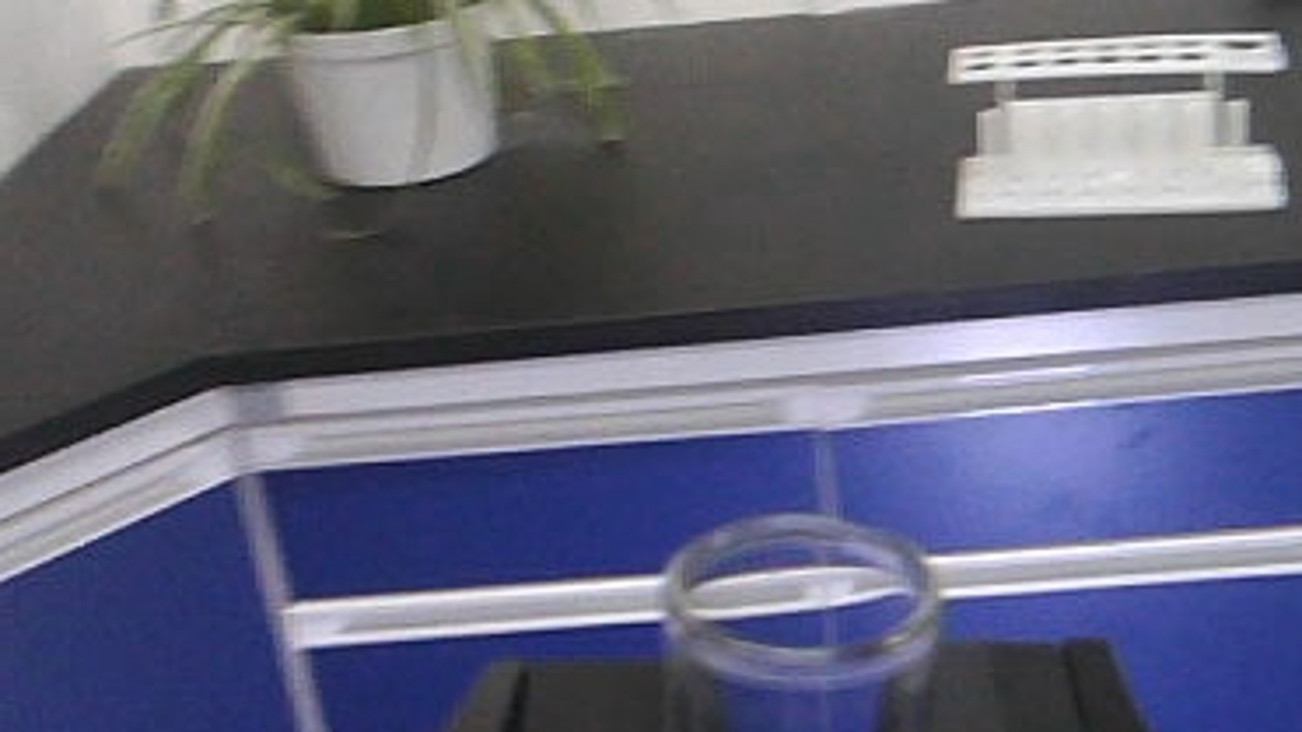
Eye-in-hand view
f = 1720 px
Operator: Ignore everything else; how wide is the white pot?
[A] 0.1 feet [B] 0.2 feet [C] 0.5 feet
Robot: C
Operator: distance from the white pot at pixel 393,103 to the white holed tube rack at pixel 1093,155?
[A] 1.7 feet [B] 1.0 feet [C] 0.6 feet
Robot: A
